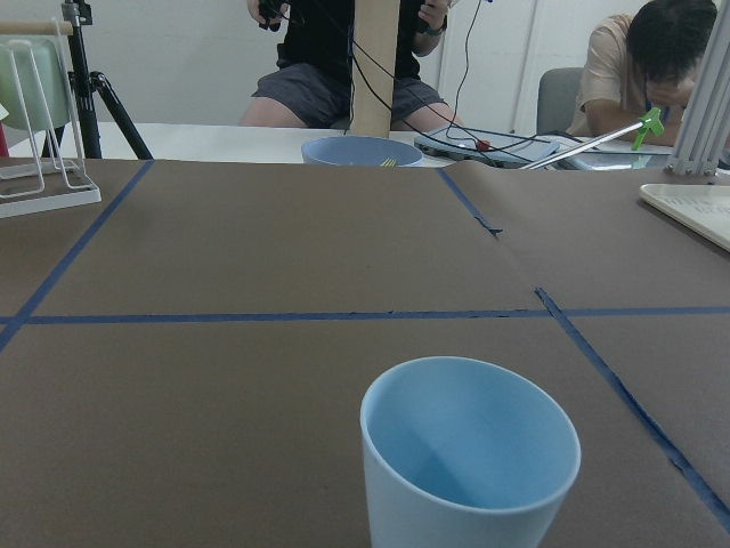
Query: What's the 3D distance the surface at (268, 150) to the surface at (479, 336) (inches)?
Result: 35.2 in
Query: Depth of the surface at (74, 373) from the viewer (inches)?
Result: 12.9 in
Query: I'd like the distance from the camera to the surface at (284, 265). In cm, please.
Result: 47.1 cm
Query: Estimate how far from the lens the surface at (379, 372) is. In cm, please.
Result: 34.6 cm
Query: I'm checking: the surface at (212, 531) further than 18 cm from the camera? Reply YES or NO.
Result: YES
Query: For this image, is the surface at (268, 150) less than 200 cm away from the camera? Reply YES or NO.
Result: YES
